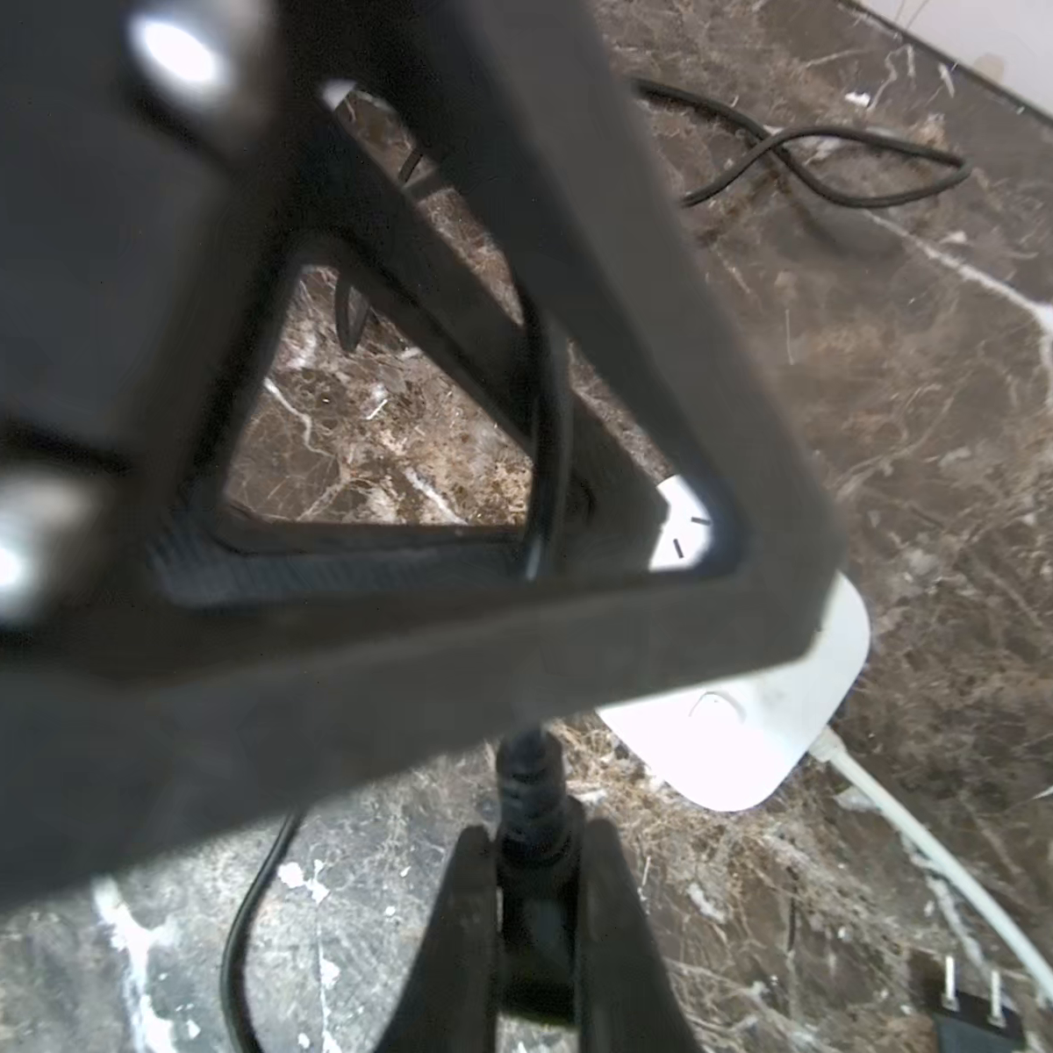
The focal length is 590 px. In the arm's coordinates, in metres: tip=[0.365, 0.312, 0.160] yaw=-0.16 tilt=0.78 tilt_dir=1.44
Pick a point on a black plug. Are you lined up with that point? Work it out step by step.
Black plug: at (530, 913)
Spot straight below the gripper: (539, 860)
Error right in the picture ~ -0.001 m
Error up in the picture ~ -0.003 m
Picture right, in the arm's axes = (cos(yaw), sin(yaw)) = (cos(-0.16), sin(-0.16)) = (0.987, -0.159)
Picture up, in the arm's axes = (-sin(yaw), cos(yaw)) = (0.159, 0.987)
Move = error right * picture right + error up * picture up = -0.001 * (0.987, -0.159) + (-0.003) * (0.159, 0.987) = (-0.001, -0.003) m
Goal = tip + move = (0.365, 0.312) + (-0.001, -0.003) = (0.364, 0.309) m
Length of the move = sqrt((-0.001)**2 + (-0.003)**2) = 0.003 m
Lined up (within 0.02 m)? 0.003 < 0.02, so yes
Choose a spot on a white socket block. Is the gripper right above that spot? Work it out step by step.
White socket block: at (745, 719)
Spot straight below the gripper: (539, 860)
Error right in the picture ~ 0.070 m
Error up in the picture ~ 0.023 m
Picture right, in the arm's axes = (cos(yaw), sin(yaw)) = (cos(-0.16), sin(-0.16)) = (0.987, -0.159)
Picture up, in the arm's axes = (-sin(yaw), cos(yaw)) = (0.159, 0.987)
Move = error right * picture right + error up * picture up = 0.070 * (0.987, -0.159) + 0.023 * (0.159, 0.987) = (0.073, 0.012) m
Goal = tip + move = (0.365, 0.312) + (0.073, 0.012) = (0.438, 0.324) m
Length of the move = sqrt(0.073**2 + 0.012**2) = 0.074 m
Lined up (within 0.02 m)? 0.074 >= 0.02, so no
